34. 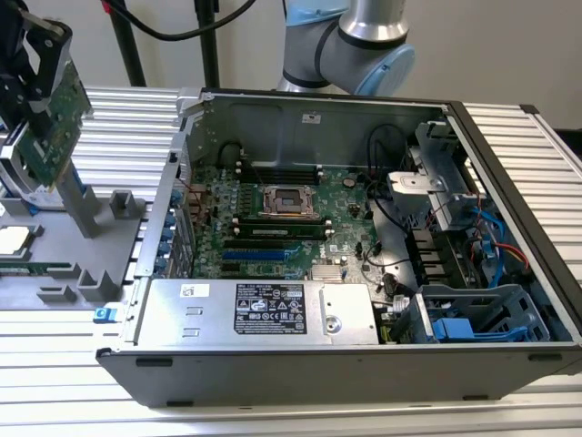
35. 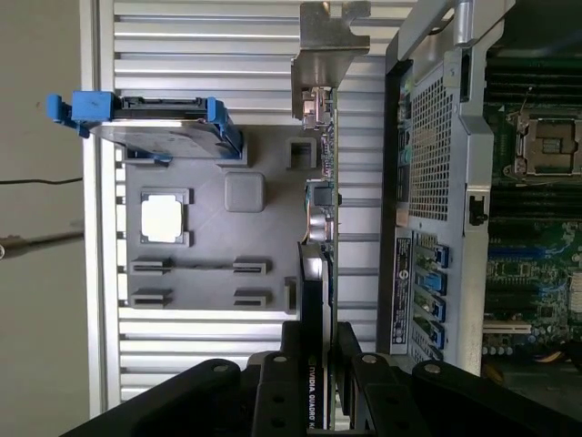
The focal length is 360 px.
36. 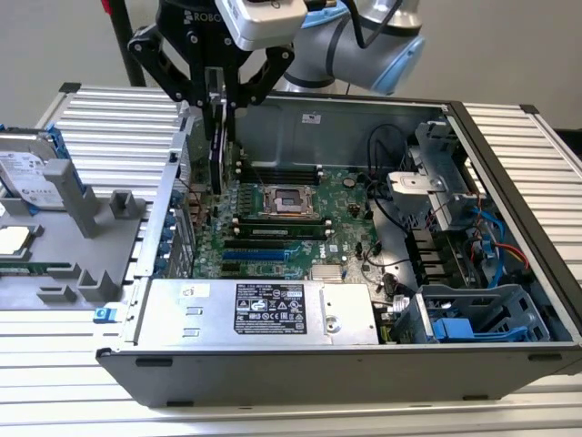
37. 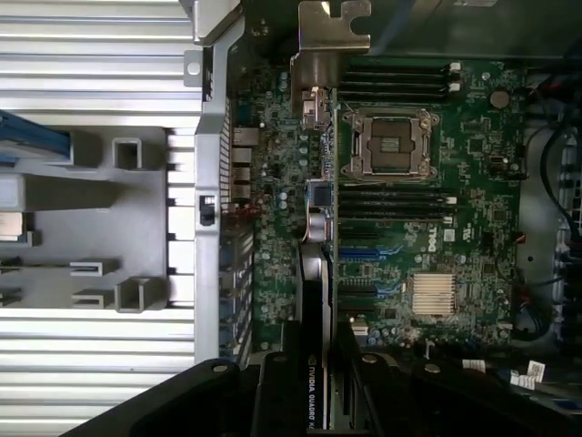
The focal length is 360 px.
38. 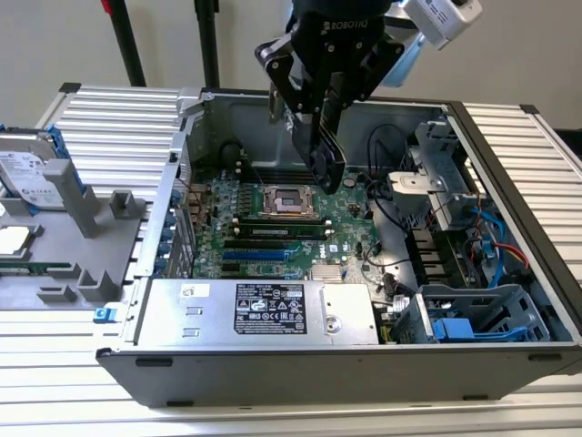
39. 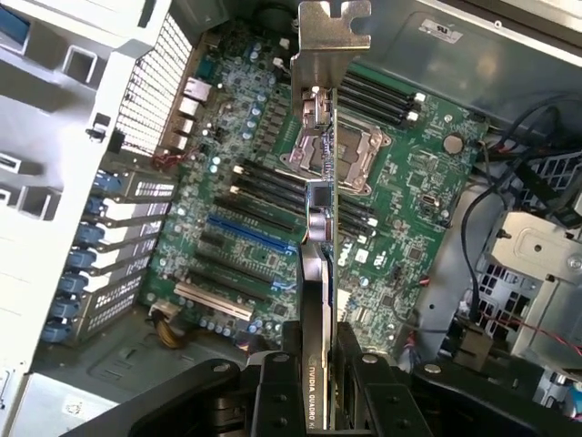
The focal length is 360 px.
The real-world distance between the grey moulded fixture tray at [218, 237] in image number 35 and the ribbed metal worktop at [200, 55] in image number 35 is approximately 200 millimetres.
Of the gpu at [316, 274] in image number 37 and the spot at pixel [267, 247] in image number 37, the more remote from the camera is the spot at pixel [267, 247] in image number 37.
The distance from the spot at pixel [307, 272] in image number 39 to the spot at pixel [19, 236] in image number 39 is 405 millimetres.
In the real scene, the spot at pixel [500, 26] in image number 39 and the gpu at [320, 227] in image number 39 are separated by 185 millimetres, point to point.
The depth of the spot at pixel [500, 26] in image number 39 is 226 millimetres.
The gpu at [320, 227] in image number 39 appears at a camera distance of 165 millimetres.
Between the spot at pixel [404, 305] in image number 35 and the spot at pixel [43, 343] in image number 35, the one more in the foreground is the spot at pixel [404, 305] in image number 35.
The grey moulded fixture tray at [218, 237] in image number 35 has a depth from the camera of 398 millimetres.
